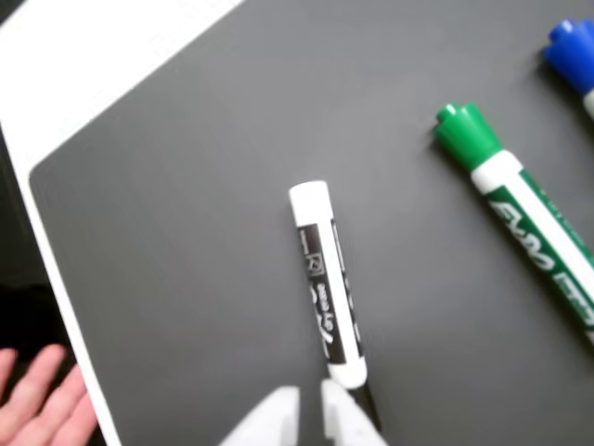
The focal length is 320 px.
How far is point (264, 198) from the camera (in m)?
0.176
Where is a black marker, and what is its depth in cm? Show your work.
Location: (327, 284)
Opposite edges: (315, 312), (351, 304)
Apparent size = √((351 - 315)² + (312 - 304)²) = 37 px
Physical size ≈ 1.7 cm
Distance = focal length · physical size / apparent size = 320 · 1.7 / 37 = 14.7 cm
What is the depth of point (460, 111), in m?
0.128
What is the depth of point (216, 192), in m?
0.186
